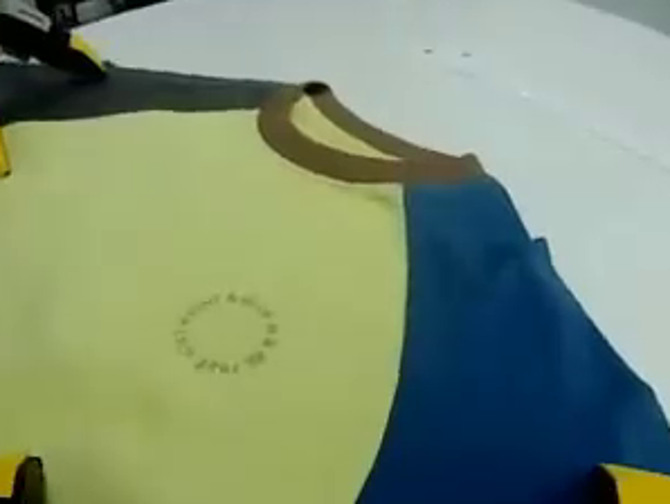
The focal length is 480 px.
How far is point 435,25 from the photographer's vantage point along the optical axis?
1.569 ft

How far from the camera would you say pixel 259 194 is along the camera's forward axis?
0.210 metres

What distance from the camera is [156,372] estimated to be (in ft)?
0.461

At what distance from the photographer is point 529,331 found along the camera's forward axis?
0.150m

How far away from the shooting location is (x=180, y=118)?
28.0cm

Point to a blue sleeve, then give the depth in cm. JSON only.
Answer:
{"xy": [506, 455], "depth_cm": 11.8}

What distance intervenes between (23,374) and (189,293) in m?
0.069

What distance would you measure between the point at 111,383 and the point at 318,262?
0.085 m

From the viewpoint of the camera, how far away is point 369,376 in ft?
0.464

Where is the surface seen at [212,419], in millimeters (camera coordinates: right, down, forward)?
(-35, 49, 129)

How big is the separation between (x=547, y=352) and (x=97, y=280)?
167mm

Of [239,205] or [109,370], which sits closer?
[109,370]

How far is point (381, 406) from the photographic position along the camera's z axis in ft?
0.440

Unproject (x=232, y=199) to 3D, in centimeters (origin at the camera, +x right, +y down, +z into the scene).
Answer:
(-4.5, -2.4, 20.8)

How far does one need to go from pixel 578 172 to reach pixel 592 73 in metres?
0.225

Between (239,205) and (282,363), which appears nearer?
(282,363)

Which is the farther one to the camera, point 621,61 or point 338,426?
point 621,61

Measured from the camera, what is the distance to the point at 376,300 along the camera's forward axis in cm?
16.2
